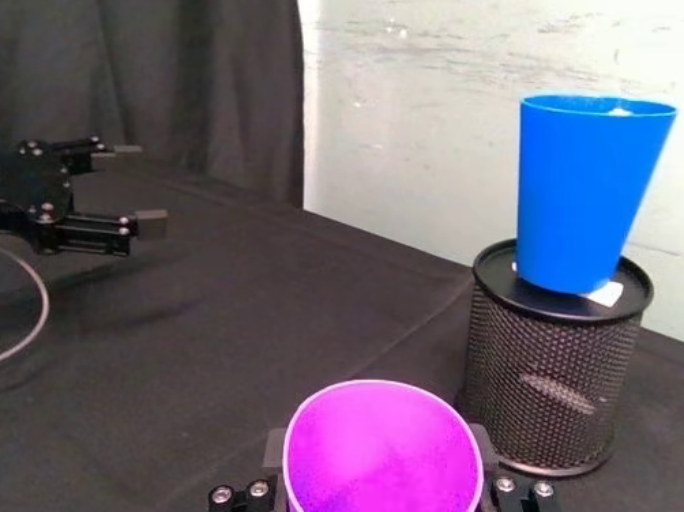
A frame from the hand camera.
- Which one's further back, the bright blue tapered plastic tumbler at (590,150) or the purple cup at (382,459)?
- Looks like the bright blue tapered plastic tumbler.
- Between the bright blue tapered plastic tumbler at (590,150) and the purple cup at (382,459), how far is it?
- ~14.4 cm
